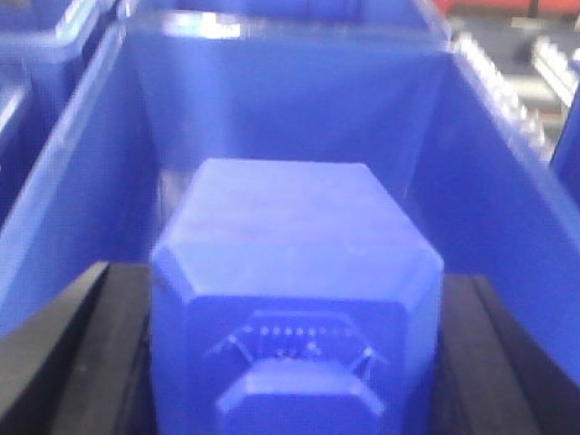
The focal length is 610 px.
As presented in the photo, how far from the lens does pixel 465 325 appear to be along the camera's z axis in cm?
9.4

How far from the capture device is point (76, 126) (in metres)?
0.428

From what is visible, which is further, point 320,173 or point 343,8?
point 343,8

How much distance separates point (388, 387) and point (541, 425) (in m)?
0.019

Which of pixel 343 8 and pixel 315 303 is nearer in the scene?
pixel 315 303

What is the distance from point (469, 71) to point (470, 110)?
49 millimetres

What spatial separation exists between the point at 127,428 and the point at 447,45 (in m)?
0.586

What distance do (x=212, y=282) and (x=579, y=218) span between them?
37.2 cm

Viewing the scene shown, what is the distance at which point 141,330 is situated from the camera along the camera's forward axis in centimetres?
9.3

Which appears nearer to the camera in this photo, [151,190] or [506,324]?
[506,324]

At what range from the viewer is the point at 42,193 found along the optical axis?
1.206 feet

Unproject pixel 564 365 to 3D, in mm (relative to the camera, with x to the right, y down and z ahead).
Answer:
(166, 89, 386)

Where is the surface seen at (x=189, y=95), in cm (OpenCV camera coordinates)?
(-10.1, -12.3, 60.9)

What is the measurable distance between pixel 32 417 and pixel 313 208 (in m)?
0.050

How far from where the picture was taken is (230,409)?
0.272ft

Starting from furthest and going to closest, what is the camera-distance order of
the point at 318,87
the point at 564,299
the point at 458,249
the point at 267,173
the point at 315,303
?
the point at 318,87, the point at 458,249, the point at 564,299, the point at 267,173, the point at 315,303

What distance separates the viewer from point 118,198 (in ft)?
1.735

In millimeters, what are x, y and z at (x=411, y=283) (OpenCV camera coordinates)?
(16, 9, 83)

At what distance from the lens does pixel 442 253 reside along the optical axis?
1.918 ft

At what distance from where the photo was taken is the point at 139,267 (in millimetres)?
108

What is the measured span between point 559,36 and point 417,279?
115.1 cm

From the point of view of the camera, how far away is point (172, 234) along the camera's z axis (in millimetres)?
88

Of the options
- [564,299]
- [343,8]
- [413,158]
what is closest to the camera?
[564,299]
